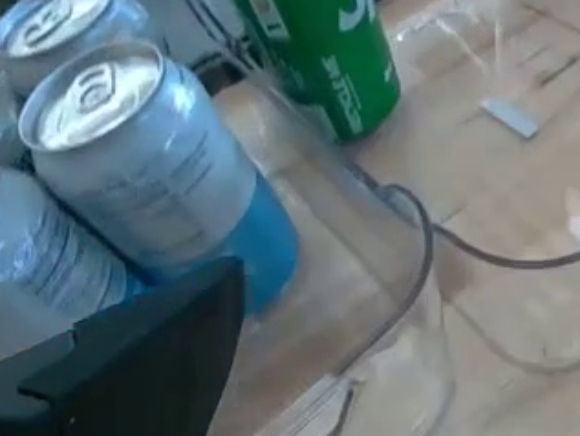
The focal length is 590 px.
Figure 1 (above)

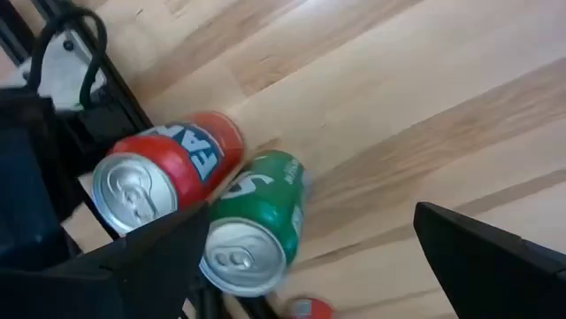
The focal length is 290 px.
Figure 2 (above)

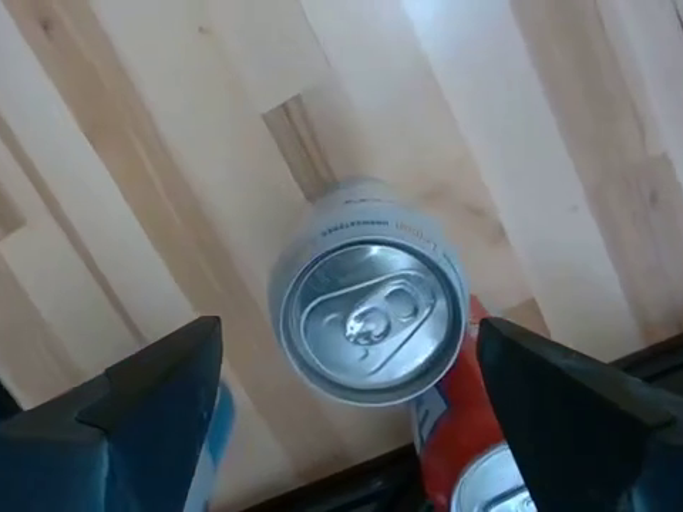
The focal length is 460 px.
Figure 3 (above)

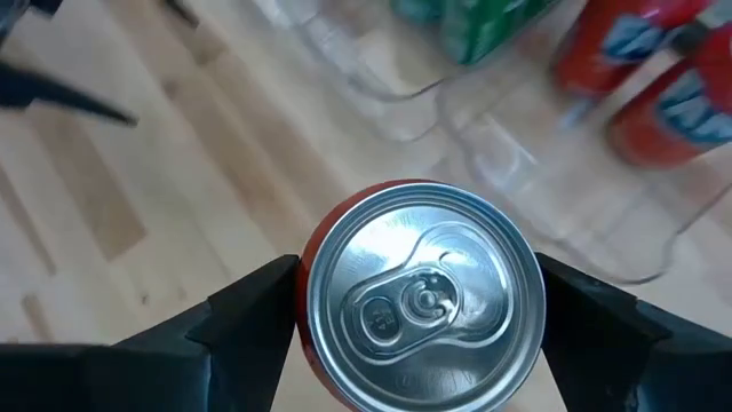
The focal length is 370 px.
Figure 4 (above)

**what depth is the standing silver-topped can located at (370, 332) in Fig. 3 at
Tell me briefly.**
Roughly 131 millimeters.

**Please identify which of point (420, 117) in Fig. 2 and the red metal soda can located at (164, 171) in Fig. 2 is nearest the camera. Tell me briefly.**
The red metal soda can located at (164, 171) in Fig. 2 is closest.

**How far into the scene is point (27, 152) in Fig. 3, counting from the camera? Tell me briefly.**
Roughly 239 millimeters from the viewpoint.

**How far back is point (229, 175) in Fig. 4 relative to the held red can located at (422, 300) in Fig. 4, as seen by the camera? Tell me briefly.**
Around 269 millimeters, I think.

